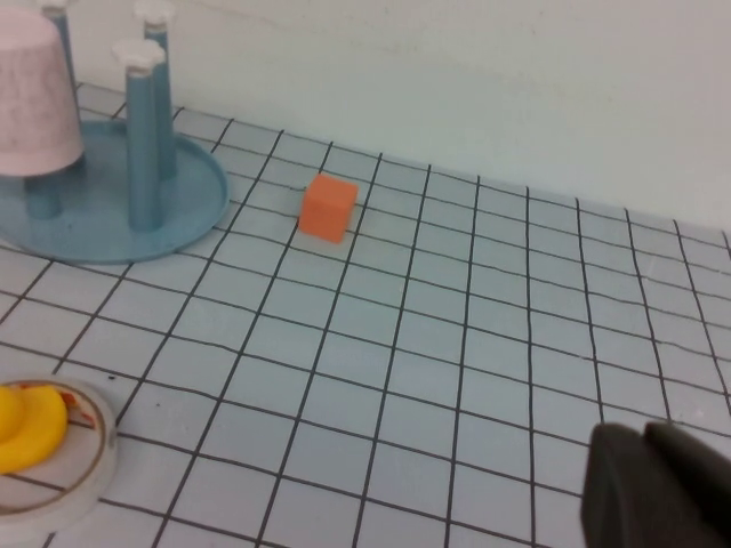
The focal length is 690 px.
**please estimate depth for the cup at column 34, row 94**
Roughly 423 millimeters

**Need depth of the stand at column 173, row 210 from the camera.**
Roughly 539 millimeters

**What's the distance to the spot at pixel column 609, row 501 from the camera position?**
Roughly 99 millimeters

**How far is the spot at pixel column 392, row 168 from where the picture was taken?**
Roughly 650 millimeters

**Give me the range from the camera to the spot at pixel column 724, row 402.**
Roughly 502 millimeters

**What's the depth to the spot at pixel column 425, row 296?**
Roughly 524 millimeters

